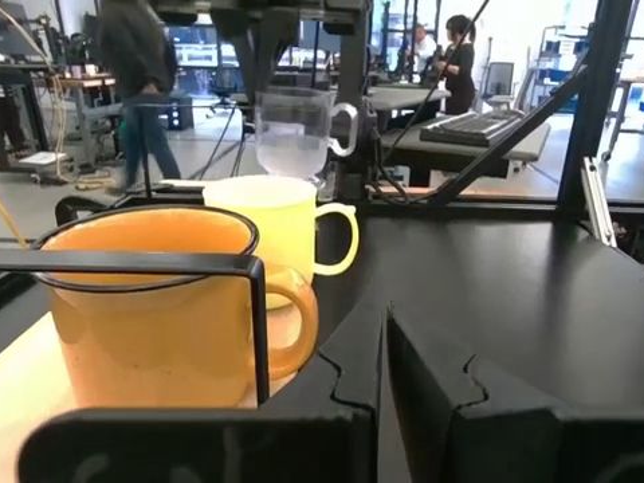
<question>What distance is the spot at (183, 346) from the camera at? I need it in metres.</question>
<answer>About 0.217 metres from the camera.</answer>
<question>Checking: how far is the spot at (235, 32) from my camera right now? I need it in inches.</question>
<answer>I'd say 14.6 inches.</answer>
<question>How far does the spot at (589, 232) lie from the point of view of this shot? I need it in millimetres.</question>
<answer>I'd estimate 645 millimetres.</answer>
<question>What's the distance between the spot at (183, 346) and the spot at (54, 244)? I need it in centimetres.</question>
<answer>~9.3 centimetres</answer>
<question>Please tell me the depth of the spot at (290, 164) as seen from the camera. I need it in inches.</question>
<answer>The depth is 16.6 inches.</answer>
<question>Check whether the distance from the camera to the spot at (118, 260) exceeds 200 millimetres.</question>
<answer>No.</answer>
